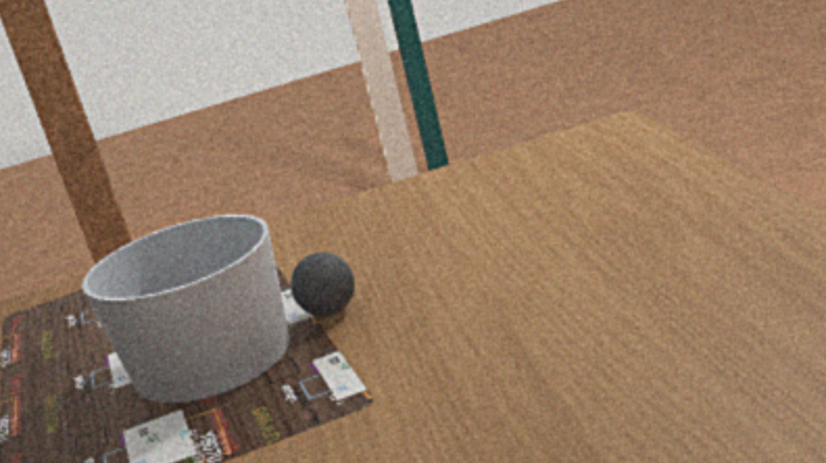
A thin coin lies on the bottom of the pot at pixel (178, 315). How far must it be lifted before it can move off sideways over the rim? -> 0.113 meters
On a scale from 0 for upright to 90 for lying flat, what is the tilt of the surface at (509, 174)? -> 90 degrees
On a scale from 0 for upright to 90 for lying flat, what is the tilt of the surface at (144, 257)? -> 5 degrees
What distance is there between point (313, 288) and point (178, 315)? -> 0.160 meters
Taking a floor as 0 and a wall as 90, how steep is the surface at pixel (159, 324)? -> 84 degrees
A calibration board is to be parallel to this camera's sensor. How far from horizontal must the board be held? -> 69 degrees
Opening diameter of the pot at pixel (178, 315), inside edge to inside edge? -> 0.180 meters
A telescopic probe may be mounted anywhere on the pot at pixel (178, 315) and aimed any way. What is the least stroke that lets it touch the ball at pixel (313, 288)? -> 0.013 meters
